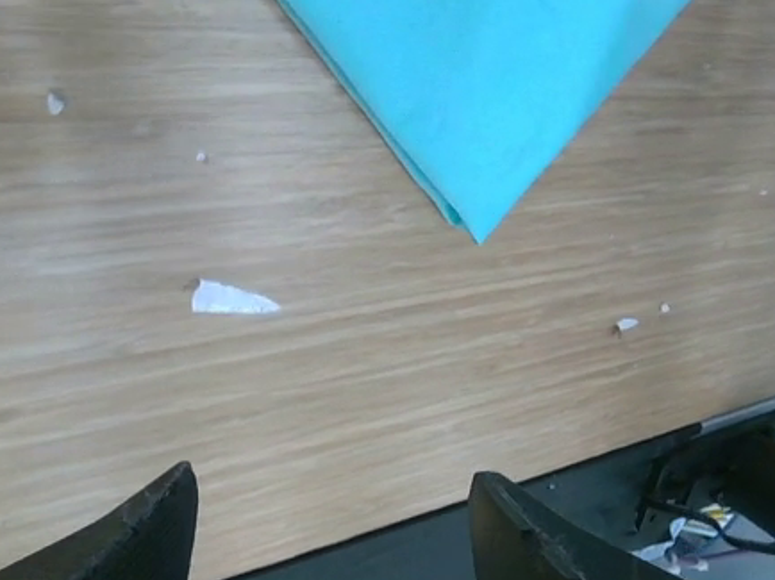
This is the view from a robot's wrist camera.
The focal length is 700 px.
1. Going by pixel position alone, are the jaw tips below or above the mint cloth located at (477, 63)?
below
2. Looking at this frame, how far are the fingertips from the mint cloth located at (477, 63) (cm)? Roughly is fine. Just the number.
16
